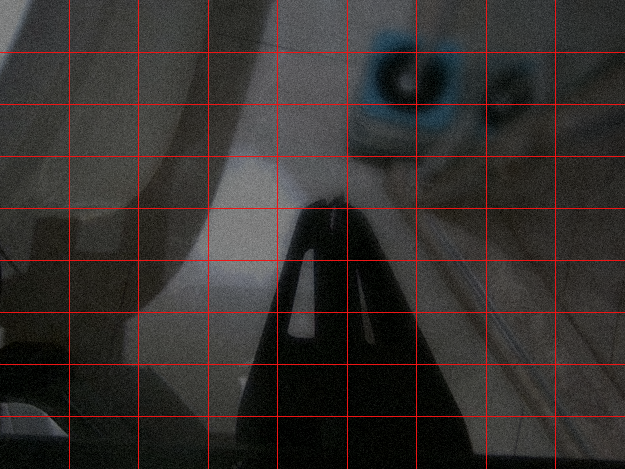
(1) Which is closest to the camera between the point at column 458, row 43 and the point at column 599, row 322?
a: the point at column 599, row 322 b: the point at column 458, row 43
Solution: b
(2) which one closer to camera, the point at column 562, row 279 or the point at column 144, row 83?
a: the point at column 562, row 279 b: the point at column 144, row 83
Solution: b
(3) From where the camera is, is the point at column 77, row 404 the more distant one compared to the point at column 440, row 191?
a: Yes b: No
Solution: b
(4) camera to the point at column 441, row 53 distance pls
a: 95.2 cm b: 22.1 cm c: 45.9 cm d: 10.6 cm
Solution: c
